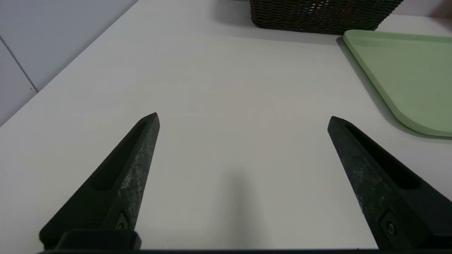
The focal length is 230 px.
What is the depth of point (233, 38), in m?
0.401
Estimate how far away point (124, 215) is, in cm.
7.6
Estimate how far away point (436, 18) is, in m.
0.538
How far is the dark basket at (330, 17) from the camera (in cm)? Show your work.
Physical size ≈ 23.6 cm
Edge pixels: (251, 17), (386, 17)
Size in the image = 386 − 251 = 135 px
Depth = focal length × physical size / size in the image = 230 × 23.6 / 135 = 40.2 cm
